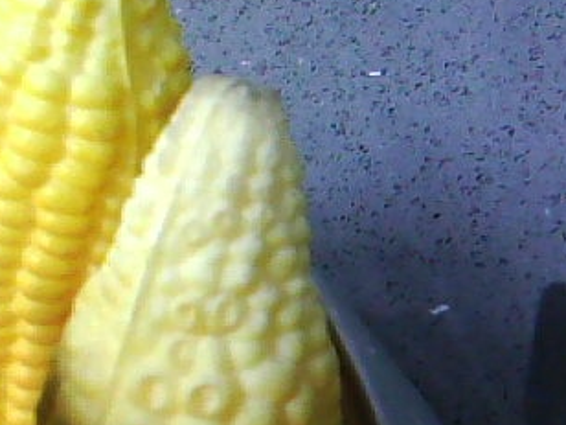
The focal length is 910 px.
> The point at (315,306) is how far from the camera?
Around 11.9 cm.
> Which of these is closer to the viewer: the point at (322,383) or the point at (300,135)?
The point at (322,383) sits closer.
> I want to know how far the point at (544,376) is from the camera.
Somewhere near 11.6 cm.
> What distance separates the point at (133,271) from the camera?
11.4 cm or so.
